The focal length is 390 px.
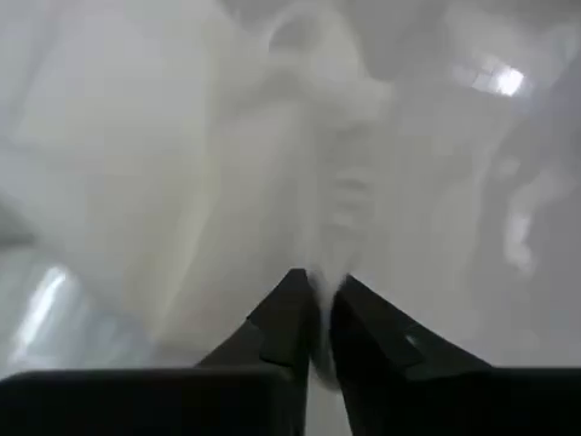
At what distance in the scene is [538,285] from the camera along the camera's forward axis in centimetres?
22.5

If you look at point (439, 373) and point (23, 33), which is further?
point (23, 33)

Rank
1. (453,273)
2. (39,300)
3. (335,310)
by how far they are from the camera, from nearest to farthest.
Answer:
1. (335,310)
2. (39,300)
3. (453,273)

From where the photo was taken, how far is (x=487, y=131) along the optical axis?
0.255 m

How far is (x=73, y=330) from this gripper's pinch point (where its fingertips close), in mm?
93

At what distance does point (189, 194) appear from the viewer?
16.9 cm

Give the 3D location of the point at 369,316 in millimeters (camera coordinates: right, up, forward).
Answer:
(15, -19, 76)

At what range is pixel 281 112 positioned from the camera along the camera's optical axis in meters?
0.199

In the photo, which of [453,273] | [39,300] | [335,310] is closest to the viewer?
[335,310]

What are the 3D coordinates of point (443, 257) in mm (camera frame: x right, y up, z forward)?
(81, -21, 208)

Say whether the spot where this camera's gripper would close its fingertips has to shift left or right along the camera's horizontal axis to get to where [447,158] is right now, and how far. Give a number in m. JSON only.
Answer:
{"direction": "right", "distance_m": 0.085}

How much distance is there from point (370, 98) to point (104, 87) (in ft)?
0.455

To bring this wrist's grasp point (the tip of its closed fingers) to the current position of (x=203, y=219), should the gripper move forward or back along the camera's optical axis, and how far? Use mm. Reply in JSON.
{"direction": "forward", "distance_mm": 58}

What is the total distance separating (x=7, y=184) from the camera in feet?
0.473

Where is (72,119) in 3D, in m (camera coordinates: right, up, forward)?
(-0.091, 0.041, 0.161)

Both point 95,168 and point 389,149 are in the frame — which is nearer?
point 95,168

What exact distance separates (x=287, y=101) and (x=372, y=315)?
14.9cm

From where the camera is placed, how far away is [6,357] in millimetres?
128

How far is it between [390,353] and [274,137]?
146 mm

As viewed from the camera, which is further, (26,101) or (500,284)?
(500,284)

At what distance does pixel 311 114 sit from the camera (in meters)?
0.205

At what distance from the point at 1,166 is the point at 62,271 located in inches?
1.85

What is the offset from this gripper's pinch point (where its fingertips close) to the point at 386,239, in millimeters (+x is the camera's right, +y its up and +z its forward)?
(41, 9, 89)

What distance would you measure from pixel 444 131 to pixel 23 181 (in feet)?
0.727

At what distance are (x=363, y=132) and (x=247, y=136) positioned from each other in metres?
0.067

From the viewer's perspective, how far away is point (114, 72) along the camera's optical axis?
0.572ft

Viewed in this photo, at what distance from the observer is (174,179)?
0.552 ft
